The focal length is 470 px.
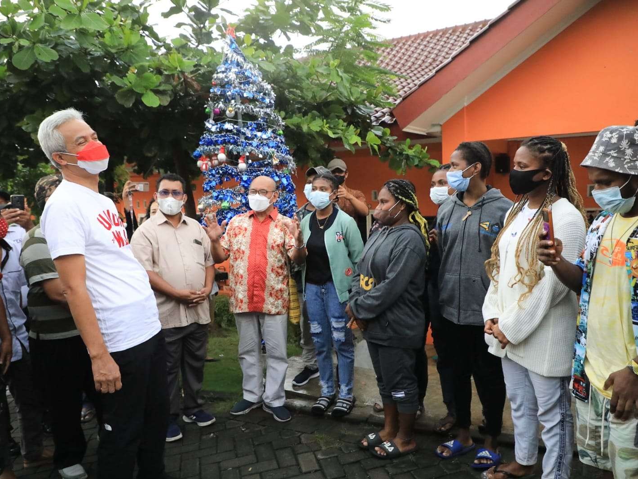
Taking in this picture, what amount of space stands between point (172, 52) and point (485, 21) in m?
9.17

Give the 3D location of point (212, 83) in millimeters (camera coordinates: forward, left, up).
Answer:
(5164, 1156, 1698)

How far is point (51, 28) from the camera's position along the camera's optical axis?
4769 millimetres

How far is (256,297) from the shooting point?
13.9 feet

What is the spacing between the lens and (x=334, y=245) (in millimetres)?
4158

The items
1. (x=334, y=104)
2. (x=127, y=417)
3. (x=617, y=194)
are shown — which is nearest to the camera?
(x=617, y=194)

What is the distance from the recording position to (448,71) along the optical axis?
5.24 metres

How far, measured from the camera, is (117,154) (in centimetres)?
647

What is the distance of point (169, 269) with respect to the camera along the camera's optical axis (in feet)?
13.0

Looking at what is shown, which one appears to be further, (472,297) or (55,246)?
(472,297)

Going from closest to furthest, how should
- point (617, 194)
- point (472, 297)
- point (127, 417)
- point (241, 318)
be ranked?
point (617, 194) < point (127, 417) < point (472, 297) < point (241, 318)

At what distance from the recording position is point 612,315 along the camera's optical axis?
2138 mm

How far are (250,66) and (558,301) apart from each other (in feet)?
12.6

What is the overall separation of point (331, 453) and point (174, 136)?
4157 mm

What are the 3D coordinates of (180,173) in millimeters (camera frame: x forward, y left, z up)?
(6803, 1983, 941)

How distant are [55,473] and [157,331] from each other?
180cm

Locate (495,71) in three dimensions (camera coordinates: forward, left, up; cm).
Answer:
(540, -204, 194)

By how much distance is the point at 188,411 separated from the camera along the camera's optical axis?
14.0ft

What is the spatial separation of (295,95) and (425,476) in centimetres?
474

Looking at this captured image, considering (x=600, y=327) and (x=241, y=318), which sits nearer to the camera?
(x=600, y=327)

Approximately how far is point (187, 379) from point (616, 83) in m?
5.12

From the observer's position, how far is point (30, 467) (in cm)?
374

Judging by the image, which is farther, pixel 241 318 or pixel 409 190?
pixel 241 318
